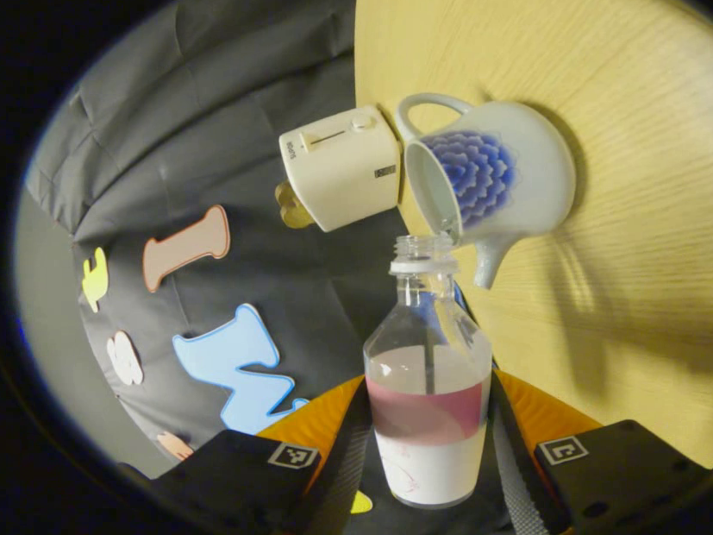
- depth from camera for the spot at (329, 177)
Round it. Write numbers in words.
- thirty-seven centimetres
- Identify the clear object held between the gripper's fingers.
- a plastic bottle
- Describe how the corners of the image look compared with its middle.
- dark, nearly black
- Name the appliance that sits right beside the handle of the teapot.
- a toaster
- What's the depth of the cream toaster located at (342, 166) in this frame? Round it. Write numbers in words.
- thirty-six centimetres
